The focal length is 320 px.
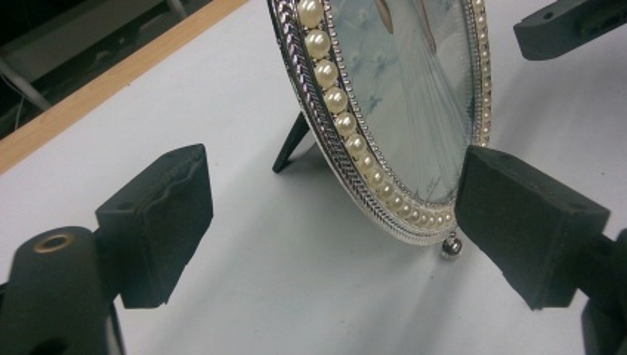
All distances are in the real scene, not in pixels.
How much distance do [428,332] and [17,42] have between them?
168.8 centimetres

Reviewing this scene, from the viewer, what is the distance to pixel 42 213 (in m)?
0.23

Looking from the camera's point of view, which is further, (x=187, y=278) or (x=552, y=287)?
(x=187, y=278)

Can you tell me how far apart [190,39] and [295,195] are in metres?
0.29

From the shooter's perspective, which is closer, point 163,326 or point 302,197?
point 163,326

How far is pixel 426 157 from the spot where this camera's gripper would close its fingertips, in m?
0.05

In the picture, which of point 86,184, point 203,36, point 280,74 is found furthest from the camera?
point 203,36

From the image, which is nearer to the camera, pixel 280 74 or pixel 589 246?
pixel 589 246

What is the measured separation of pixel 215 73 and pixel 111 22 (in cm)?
163.5

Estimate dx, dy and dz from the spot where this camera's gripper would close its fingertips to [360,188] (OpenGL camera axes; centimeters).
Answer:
(0.6, 0.3, -0.1)

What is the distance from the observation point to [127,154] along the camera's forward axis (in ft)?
0.83

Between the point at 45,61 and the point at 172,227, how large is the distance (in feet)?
5.44

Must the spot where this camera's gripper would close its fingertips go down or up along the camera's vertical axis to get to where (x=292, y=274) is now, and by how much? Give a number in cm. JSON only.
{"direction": "down", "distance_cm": 4.6}

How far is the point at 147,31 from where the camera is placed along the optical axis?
1.72 meters

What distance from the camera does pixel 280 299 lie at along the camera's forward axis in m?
0.17

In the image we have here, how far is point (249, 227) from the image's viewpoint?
195 millimetres

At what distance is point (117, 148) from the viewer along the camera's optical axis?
26.1 centimetres

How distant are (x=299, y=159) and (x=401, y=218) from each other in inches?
4.32

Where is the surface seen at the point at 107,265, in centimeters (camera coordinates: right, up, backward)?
(-4.5, -1.9, -6.9)

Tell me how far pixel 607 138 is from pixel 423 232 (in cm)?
15.0

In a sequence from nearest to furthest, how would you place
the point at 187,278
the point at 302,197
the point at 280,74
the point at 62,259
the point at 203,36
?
the point at 62,259 → the point at 187,278 → the point at 302,197 → the point at 280,74 → the point at 203,36

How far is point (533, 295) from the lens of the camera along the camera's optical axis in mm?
75

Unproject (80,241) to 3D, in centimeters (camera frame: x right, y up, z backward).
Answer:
(-4.7, -1.3, -6.5)

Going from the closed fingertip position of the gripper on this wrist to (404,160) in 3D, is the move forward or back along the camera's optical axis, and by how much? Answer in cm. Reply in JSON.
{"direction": "forward", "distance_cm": 2.0}

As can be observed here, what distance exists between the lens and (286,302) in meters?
0.16

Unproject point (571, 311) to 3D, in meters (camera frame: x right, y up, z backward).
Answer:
(0.116, -0.060, -0.141)

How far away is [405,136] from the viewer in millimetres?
134
